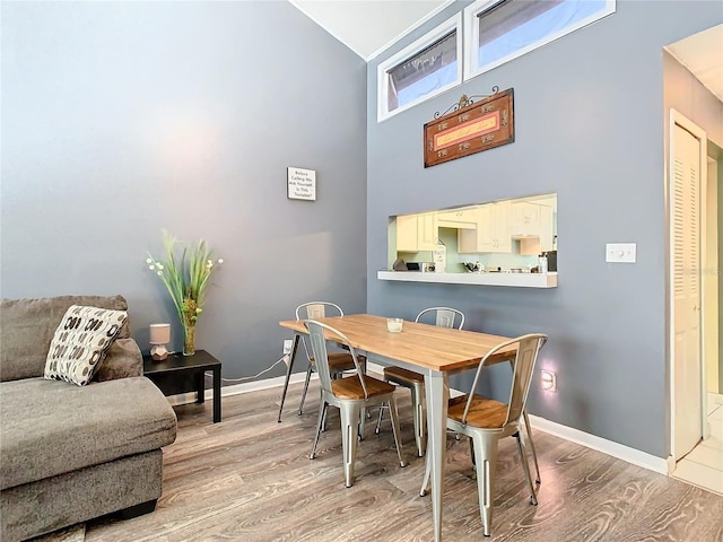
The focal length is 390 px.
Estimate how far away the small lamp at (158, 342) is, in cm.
304.5
